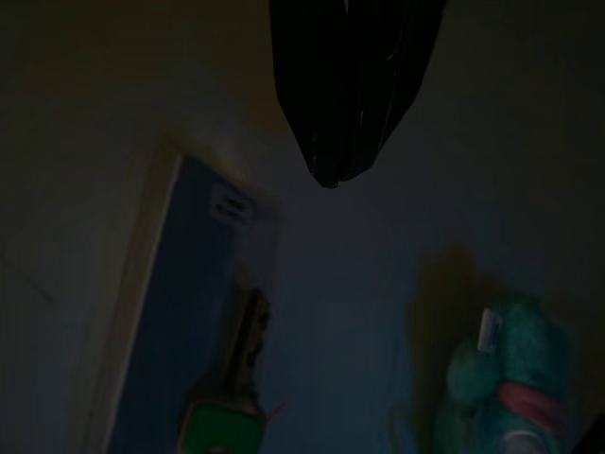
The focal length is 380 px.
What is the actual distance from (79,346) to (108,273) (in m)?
0.02

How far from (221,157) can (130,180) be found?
0.04m

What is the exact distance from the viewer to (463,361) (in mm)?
177

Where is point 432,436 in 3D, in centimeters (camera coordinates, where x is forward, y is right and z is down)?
(18.4, 6.4, 10.1)

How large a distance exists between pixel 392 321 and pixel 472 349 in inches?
1.54

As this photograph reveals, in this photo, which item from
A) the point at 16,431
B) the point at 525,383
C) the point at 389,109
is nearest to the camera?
the point at 389,109

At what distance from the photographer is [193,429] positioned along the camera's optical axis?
11.8 centimetres

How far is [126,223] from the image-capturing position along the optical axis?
126mm

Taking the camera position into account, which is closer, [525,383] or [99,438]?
[99,438]

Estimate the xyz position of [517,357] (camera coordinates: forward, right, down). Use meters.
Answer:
(0.175, 0.101, 0.059)

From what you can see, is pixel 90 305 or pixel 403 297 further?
pixel 403 297

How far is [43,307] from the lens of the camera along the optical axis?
0.11m

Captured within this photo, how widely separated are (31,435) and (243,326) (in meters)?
0.07

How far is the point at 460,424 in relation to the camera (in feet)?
0.57

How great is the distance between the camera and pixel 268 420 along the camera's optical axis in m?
0.14

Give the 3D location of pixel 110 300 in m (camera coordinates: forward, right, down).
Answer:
(0.120, -0.062, 0.022)

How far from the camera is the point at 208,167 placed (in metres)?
0.14

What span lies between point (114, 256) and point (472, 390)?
16.3cm

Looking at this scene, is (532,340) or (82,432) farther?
(532,340)

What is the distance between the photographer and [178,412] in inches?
4.74

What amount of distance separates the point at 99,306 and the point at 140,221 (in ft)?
0.10

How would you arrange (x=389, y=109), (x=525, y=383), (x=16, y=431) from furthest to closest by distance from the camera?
1. (x=525, y=383)
2. (x=16, y=431)
3. (x=389, y=109)

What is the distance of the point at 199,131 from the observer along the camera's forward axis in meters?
0.14
